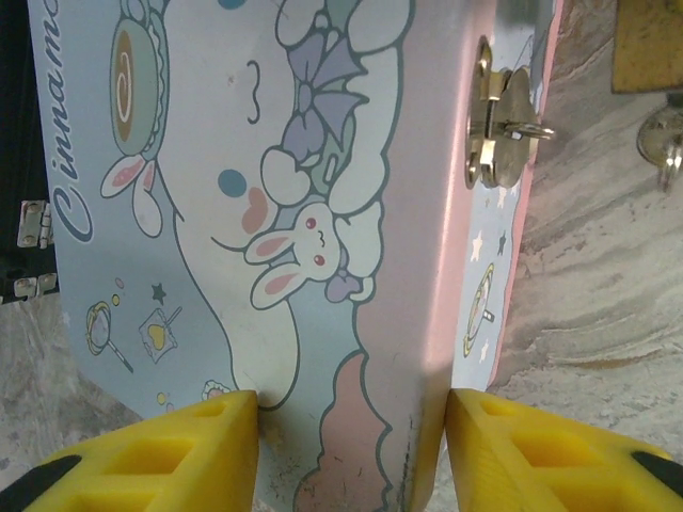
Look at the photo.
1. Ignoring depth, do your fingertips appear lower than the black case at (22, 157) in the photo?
Yes.
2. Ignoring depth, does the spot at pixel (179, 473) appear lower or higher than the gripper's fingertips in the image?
In the image, the spot at pixel (179, 473) appears lower than the gripper's fingertips.
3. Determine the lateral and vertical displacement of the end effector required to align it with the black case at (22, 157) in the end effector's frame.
It's 158 mm left and 29 mm up in the gripper's frame.
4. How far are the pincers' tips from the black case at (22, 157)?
It's 205 mm.
